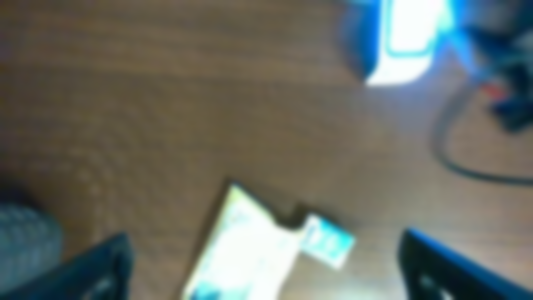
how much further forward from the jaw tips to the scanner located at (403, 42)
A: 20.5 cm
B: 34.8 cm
B
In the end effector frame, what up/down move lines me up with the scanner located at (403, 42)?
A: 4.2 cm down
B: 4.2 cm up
B
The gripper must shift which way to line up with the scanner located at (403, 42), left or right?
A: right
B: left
A
